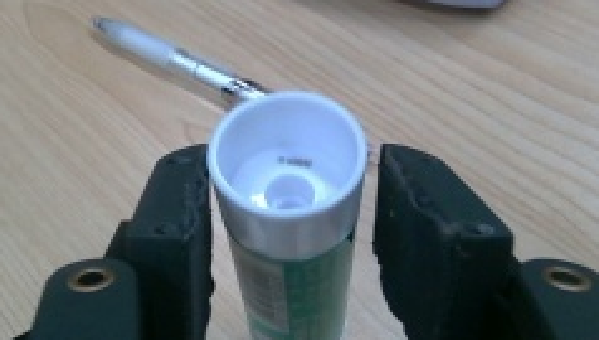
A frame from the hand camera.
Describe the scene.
Two dark gripper fingers are on either side of an upright tube with a white, hollow top and a green label. A silver and whitish pen lies behind it on a light wood-grain surface. Part of a greyish object shows at the top edge.
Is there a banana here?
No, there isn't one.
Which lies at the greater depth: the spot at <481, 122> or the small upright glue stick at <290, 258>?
The spot at <481, 122>.
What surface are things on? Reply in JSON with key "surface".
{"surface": "light wood-grain tabletop"}
